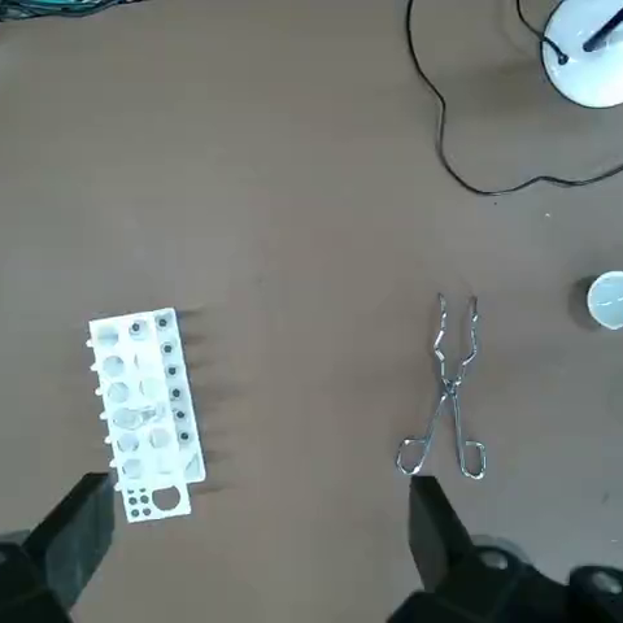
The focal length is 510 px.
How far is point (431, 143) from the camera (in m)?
0.60
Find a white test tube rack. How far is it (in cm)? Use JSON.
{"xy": [143, 397], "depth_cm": 53.8}
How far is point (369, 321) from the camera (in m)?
0.62
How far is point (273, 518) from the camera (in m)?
0.64
